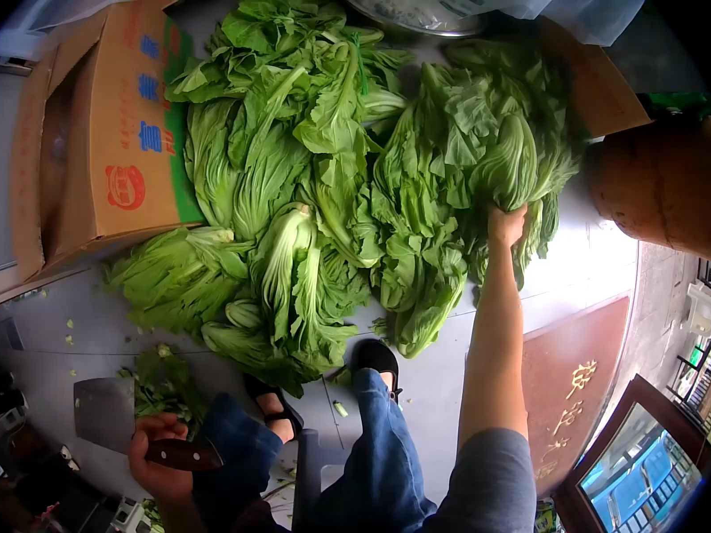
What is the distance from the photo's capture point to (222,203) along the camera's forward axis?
444 millimetres

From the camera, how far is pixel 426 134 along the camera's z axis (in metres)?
0.43

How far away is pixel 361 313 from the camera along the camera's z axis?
1.907 feet

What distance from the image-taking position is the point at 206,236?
0.43 m

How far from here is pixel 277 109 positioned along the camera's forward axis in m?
0.36

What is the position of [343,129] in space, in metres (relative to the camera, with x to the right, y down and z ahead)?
(-0.016, -0.221, 0.400)

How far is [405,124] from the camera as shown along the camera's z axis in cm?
43.5

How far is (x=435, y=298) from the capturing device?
17.72 inches

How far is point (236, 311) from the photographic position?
514mm

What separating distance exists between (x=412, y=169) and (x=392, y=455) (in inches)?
17.29

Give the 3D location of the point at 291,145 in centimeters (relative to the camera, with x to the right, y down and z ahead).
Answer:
(-10.7, -21.1, 43.2)

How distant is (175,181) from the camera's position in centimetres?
38.7

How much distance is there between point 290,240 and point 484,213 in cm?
37.6

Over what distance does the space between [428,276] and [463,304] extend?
0.18 metres

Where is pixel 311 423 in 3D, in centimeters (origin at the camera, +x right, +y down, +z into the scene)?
(-11.6, 43.5, 66.0)
